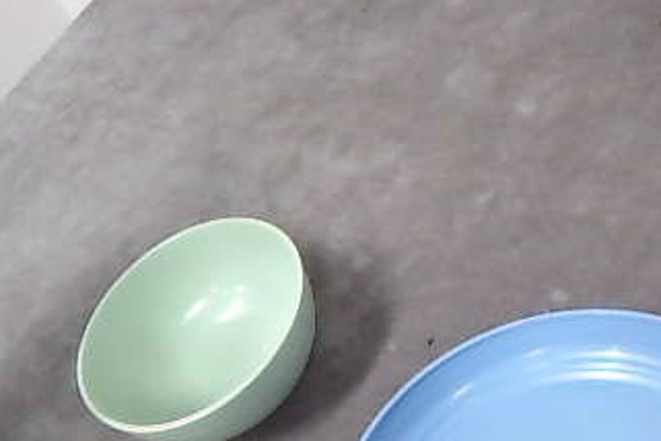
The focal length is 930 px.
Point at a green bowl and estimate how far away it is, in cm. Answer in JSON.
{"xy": [198, 343], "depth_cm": 54.0}
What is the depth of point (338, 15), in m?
0.678
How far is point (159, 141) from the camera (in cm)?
68.3
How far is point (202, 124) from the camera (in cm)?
67.2
